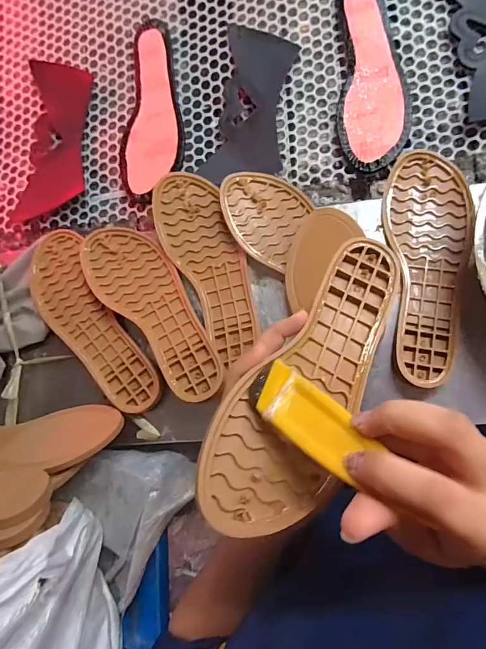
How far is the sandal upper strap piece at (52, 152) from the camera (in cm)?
49.0
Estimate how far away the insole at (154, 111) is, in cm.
47.2
